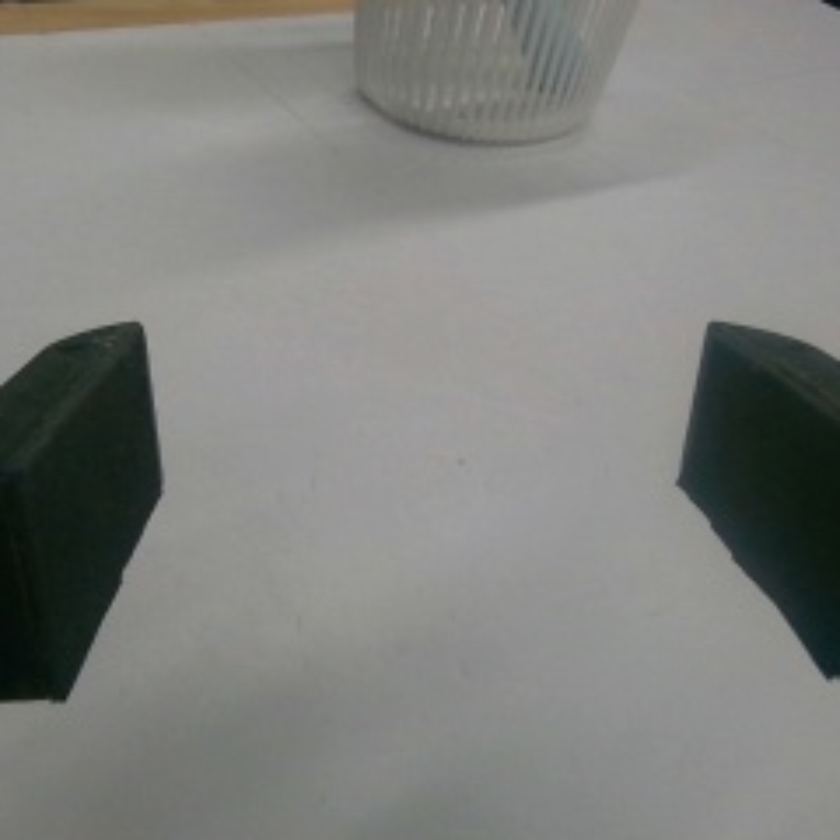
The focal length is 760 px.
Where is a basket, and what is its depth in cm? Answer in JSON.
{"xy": [495, 64], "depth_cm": 32.5}
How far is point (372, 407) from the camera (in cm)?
22.2
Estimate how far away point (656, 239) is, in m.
0.319
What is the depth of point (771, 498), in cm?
9.1
